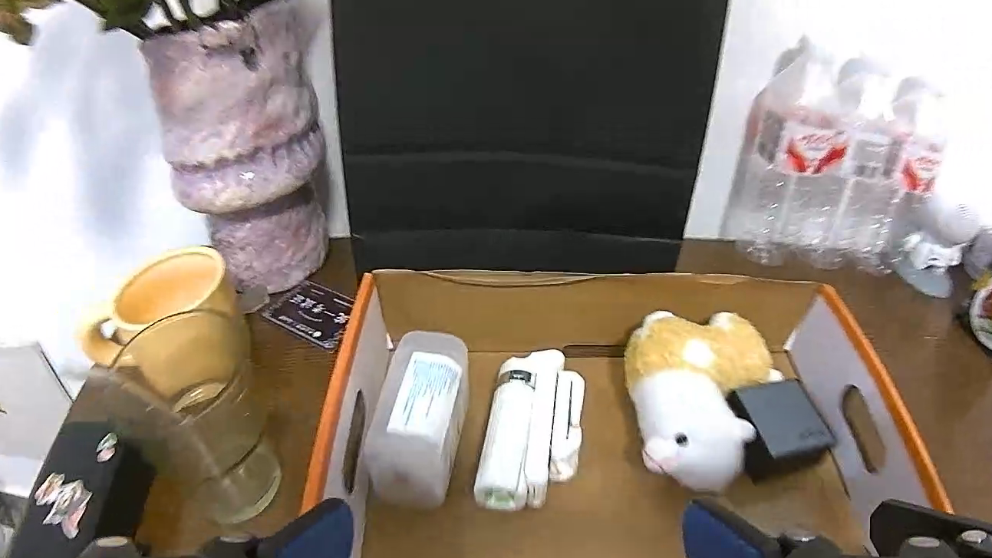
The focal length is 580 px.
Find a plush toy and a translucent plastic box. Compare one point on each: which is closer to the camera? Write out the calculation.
Plush toy: pixel (694, 401), depth ~ 32.0 cm
Translucent plastic box: pixel (418, 420), depth ~ 28.3 cm
Compare the depths: 28.3 < 32.0
Closer: translucent plastic box
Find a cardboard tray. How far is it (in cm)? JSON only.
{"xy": [594, 302], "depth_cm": 38.1}
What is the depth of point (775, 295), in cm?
38.5
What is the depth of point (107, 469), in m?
0.273
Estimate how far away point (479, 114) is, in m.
0.353
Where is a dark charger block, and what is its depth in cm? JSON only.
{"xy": [782, 428], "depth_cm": 32.8}
